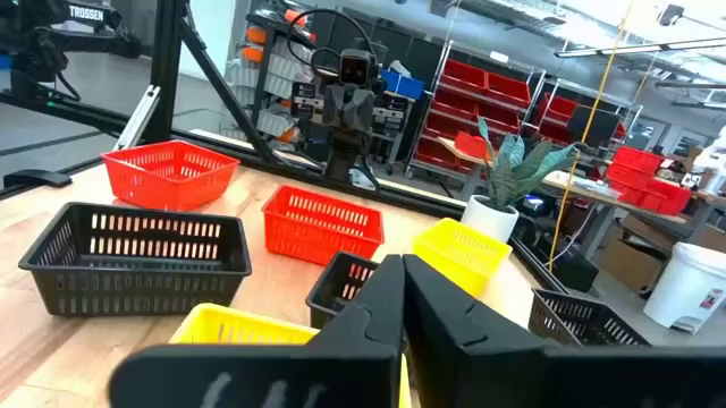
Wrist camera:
1. gap between jaw tips and the black basket at 129,256?
The gap is 34.7cm.
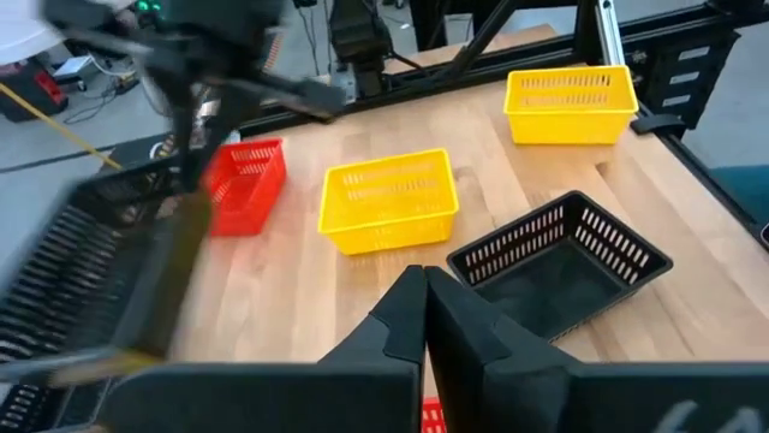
2. gap between jaw tips and the black basket at 565,262?
The gap is 33.3cm.
